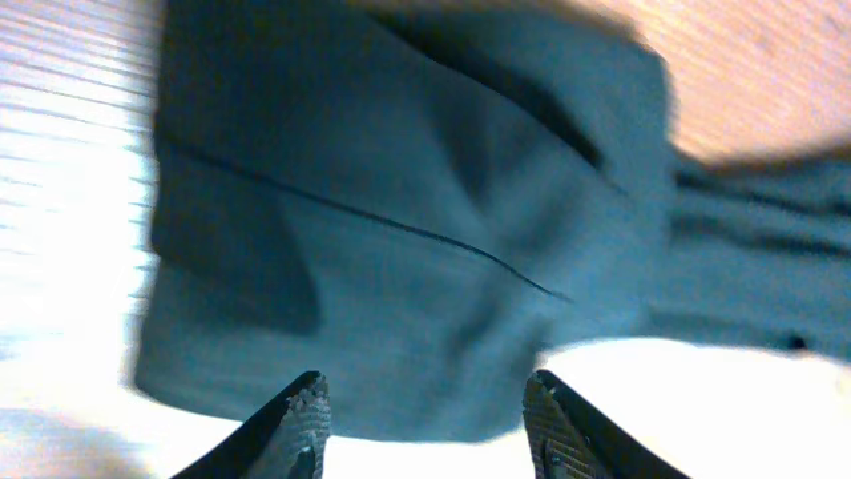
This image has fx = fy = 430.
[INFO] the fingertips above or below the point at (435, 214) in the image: below
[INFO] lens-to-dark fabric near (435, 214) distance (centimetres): 12.9
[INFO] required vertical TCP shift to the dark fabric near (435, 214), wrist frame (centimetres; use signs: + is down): -2.2
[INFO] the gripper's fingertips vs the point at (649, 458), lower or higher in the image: higher
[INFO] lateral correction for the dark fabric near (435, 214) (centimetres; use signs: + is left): -0.3
